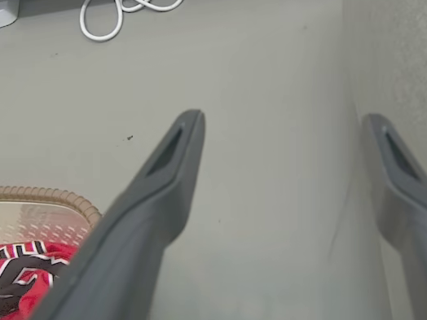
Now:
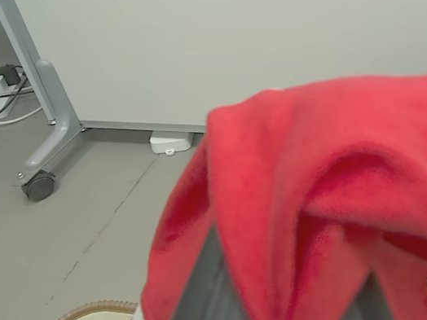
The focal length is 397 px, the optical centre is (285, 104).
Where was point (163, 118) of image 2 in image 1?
out of view
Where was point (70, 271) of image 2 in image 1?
out of view
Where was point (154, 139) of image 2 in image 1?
out of view
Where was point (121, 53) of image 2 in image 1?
out of view
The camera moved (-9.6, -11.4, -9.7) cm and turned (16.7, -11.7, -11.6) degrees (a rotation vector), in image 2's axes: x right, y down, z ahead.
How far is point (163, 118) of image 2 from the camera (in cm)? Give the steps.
In image 1: out of view, so can't triangulate
Depth ≈ 88.5 cm
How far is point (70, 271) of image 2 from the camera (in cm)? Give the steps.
In image 1: out of view, so can't triangulate
Depth ≈ 68.1 cm
